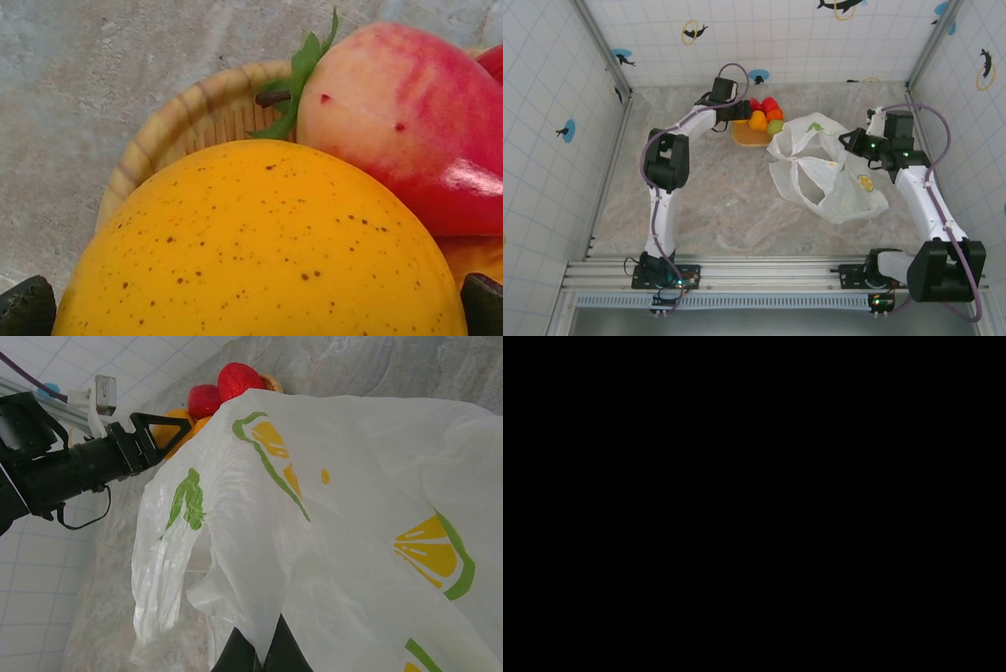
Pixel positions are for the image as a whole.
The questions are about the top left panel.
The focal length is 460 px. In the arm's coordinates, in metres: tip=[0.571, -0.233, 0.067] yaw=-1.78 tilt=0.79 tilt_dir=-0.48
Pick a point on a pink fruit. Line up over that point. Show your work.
Pink fruit: at (426, 140)
Going straight down, the gripper lands at: (254, 300)
Gap right in the image ≈ 0.033 m
Gap up in the image ≈ 0.032 m
Image right, in the arm's axes = (cos(yaw), sin(yaw)) = (cos(-1.78), sin(-1.78)) = (-0.208, -0.978)
Image up, in the arm's axes = (-sin(yaw), cos(yaw)) = (0.978, -0.208)
Move = gap right × image right + gap up × image up = 0.033 × (-0.208, -0.978) + 0.032 × (0.978, -0.208) = (0.024, -0.039) m
Target = tip + move = (0.571, -0.233) + (0.024, -0.039) = (0.595, -0.272) m
Distance to move = √(0.024² + (-0.039)²) = 0.046 m
Lined up already (within 0.02 m)? 0.046 ≥ 0.02, so no
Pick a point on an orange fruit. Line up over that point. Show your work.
Orange fruit: at (262, 281)
Going straight down, the gripper lands at: (254, 300)
Gap right in the image ≈ -0.007 m
Gap up in the image ≈ 0.005 m
Image right, in the arm's axes = (cos(yaw), sin(yaw)) = (cos(-1.78), sin(-1.78)) = (-0.208, -0.978)
Image up, in the arm's axes = (-sin(yaw), cos(yaw)) = (0.978, -0.208)
Move = gap right × image right + gap up × image up = -0.007 × (-0.208, -0.978) + 0.005 × (0.978, -0.208) = (0.006, 0.006) m
Target = tip + move = (0.571, -0.233) + (0.006, 0.006) = (0.577, -0.227) m
Distance to move = √(0.006² + 0.006²) = 0.008 m
Lined up already (within 0.02 m)? 0.008 < 0.02, so yes
